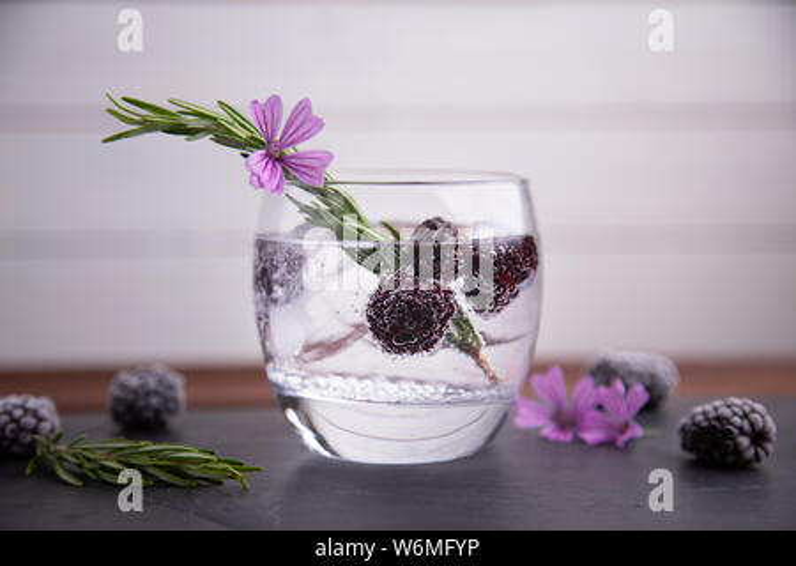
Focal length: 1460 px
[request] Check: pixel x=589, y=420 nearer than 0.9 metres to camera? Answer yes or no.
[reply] Yes
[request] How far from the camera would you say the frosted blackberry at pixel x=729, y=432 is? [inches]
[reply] Somewhere near 16.7 inches.
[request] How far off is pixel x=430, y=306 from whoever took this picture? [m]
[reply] Somewhere near 0.400 metres.
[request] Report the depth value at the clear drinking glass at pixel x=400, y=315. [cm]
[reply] Roughly 39.9 centimetres.
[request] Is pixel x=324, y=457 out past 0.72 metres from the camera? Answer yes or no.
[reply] No
